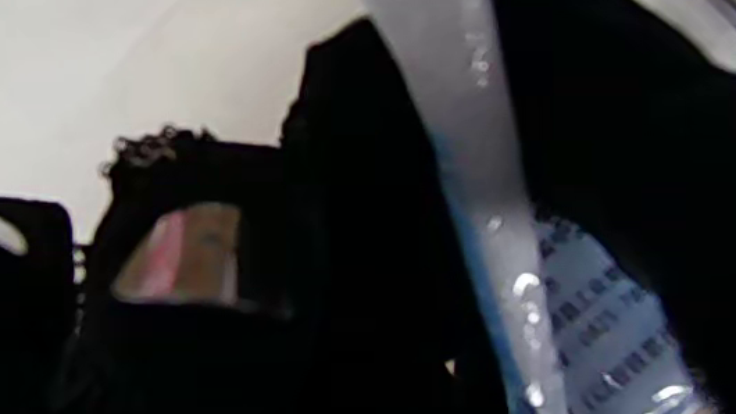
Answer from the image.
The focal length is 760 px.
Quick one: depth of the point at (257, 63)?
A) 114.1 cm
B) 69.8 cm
B
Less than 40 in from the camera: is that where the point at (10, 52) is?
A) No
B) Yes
B
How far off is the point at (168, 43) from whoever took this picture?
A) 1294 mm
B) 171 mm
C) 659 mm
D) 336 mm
C
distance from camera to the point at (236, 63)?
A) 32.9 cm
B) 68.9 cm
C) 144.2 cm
B
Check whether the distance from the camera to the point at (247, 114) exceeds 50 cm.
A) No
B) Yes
B
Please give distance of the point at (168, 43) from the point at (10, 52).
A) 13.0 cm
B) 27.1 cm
A
